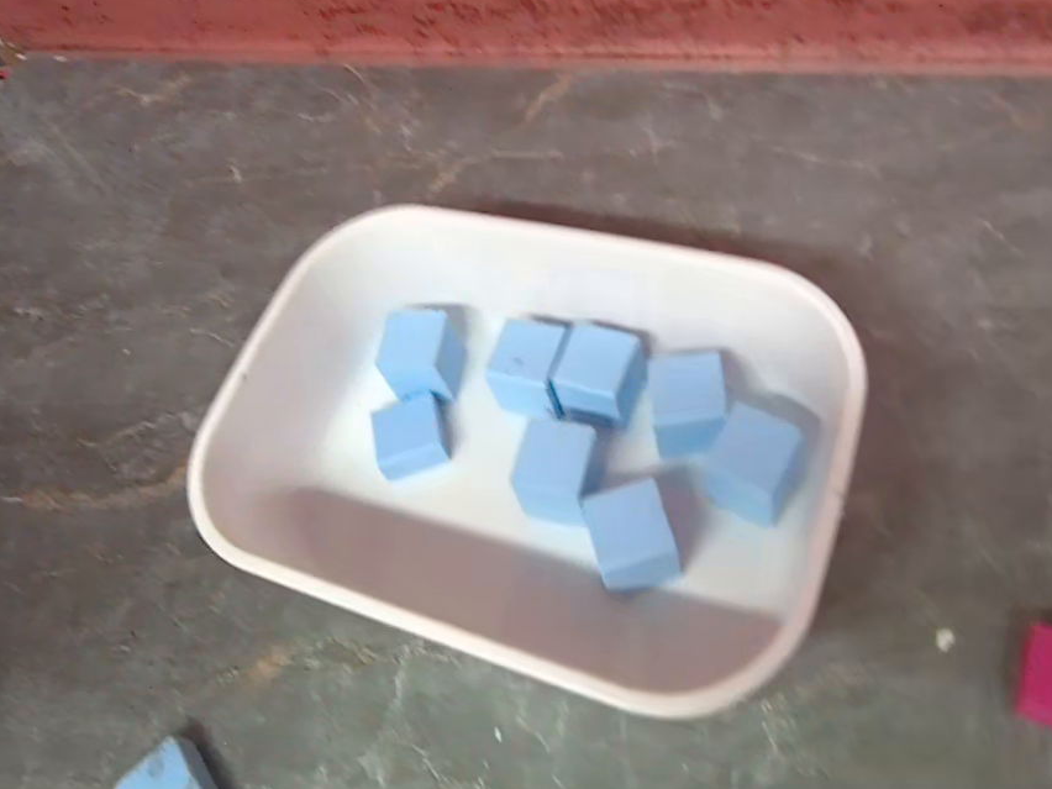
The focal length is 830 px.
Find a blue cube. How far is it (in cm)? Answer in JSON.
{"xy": [758, 445], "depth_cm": 32.0}
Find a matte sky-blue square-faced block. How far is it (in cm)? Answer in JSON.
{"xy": [421, 357], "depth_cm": 37.2}
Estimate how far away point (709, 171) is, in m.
0.431
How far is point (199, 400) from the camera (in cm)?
43.0
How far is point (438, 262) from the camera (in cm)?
38.2
